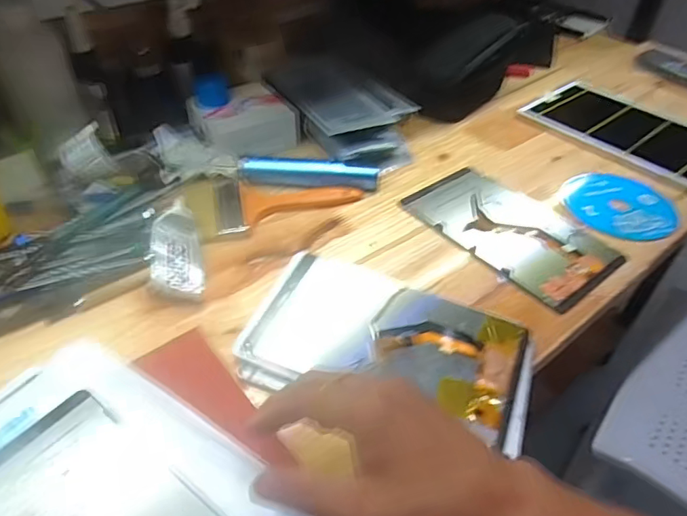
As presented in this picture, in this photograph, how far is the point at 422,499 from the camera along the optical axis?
24.0cm

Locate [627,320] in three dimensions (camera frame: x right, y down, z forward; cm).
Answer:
(63.2, 14.0, 116.2)

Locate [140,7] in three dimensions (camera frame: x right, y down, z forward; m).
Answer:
(-0.223, -0.275, 0.565)

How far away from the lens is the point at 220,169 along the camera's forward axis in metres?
0.561

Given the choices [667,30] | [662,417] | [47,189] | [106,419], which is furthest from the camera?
[667,30]

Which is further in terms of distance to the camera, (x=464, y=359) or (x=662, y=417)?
(x=662, y=417)

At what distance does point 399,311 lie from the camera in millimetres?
415

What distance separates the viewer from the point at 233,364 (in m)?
0.402

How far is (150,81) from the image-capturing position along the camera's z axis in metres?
0.593

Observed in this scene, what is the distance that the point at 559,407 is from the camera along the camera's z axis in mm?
1080

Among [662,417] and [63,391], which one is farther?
[662,417]

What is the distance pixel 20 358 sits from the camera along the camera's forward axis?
39.5 cm

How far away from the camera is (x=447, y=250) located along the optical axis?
504 millimetres

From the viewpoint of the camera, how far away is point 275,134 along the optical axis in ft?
2.008

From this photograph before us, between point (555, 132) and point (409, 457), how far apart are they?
1.777ft

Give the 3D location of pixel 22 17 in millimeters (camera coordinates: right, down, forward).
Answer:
(-302, -226, 483)

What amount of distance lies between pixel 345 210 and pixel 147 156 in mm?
222

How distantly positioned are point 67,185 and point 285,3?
14.78 inches

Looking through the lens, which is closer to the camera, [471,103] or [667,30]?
[471,103]

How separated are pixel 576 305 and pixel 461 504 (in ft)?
0.914

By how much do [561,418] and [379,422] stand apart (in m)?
0.949

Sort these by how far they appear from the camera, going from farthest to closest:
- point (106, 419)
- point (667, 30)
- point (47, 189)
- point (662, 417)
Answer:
point (667, 30) → point (662, 417) → point (47, 189) → point (106, 419)

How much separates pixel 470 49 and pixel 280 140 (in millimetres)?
259
